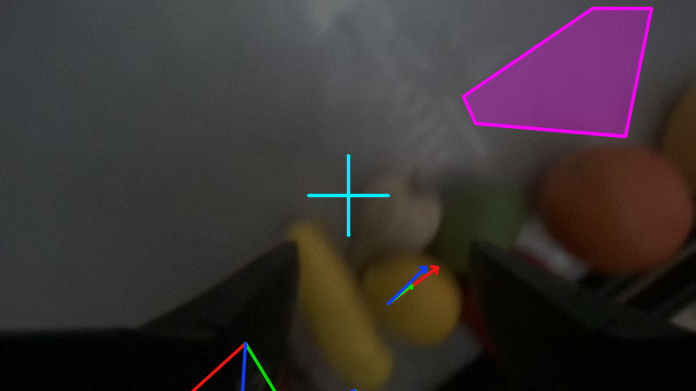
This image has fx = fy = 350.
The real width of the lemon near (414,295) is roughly six centimetres.
